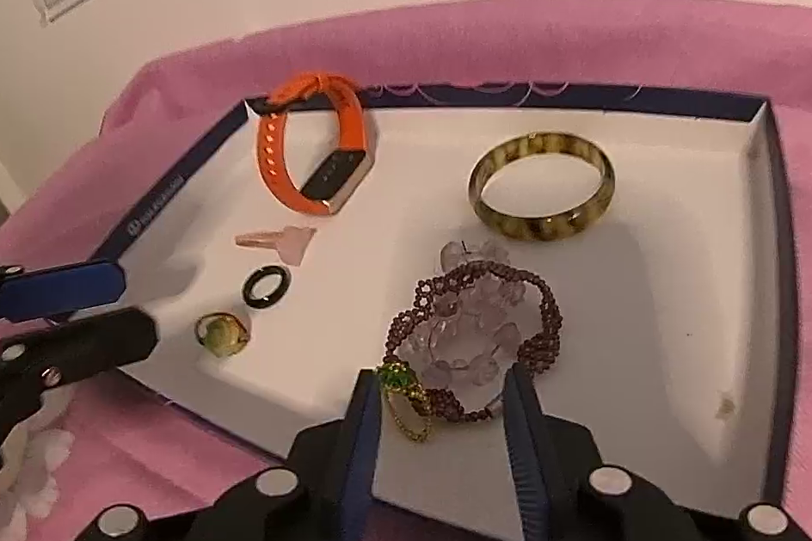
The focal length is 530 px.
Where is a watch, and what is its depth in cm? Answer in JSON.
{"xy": [347, 166], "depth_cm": 25.8}
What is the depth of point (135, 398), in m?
0.199
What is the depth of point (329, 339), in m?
0.195
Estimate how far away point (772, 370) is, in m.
0.124
